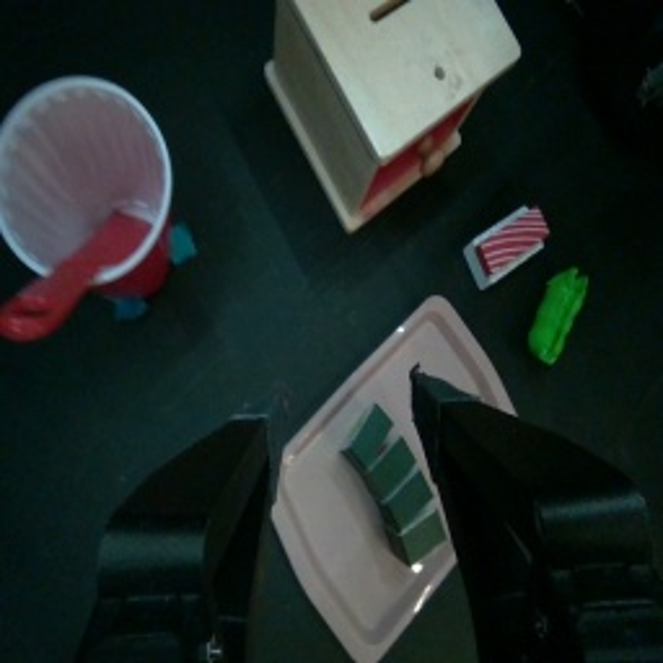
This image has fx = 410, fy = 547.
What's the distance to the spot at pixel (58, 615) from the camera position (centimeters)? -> It's 30.3 centimeters away.
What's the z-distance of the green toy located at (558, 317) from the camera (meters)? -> 0.404 meters or so.
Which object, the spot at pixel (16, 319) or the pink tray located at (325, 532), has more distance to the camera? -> It's the pink tray located at (325, 532).
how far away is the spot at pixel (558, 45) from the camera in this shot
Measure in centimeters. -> 50.1 centimeters or so.
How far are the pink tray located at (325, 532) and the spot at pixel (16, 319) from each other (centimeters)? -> Roughly 25.1 centimeters.
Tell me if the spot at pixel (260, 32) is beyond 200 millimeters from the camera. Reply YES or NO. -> YES
